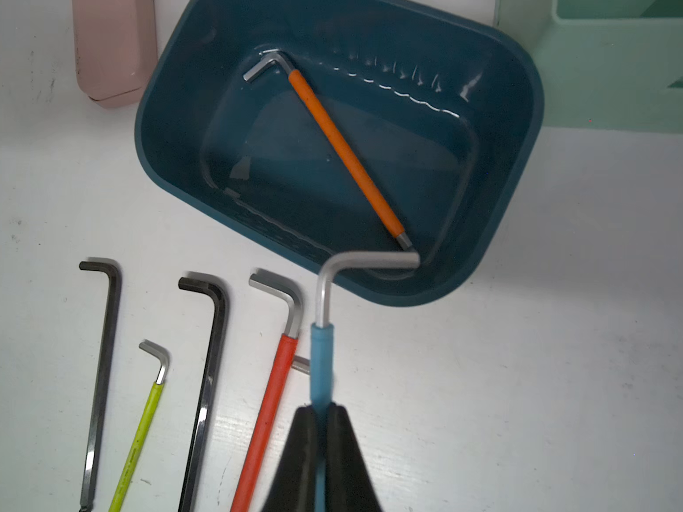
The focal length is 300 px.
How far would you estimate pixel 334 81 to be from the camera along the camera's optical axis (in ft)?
0.83

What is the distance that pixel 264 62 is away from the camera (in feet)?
0.84

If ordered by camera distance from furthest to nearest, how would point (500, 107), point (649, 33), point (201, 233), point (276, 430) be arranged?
point (201, 233)
point (276, 430)
point (500, 107)
point (649, 33)

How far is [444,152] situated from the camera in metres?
0.24

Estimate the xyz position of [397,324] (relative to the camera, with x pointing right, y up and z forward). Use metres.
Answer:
(0.042, -0.049, 0.233)

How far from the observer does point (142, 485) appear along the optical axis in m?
0.23

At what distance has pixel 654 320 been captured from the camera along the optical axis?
22.3cm

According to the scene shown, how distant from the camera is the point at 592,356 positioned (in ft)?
0.73

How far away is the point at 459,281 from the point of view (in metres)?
0.17

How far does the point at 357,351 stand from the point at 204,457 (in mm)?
150

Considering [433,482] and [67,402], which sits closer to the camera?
[433,482]

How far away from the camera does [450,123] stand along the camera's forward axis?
0.791 ft

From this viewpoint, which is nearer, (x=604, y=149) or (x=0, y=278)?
(x=604, y=149)

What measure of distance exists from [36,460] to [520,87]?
466 millimetres

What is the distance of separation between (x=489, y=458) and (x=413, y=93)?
26.1cm

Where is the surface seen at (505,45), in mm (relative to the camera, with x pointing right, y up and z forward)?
(94, 114, 181)

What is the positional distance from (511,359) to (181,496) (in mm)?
272

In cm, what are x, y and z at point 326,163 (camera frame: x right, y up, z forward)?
(-1.4, 7.2, 24.6)

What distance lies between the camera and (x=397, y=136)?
24.4 centimetres

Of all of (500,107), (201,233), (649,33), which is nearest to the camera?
(649,33)

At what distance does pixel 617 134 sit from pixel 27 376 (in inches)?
20.88

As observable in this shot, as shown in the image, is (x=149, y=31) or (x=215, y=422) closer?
(x=215, y=422)

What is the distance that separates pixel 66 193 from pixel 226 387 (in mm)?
240
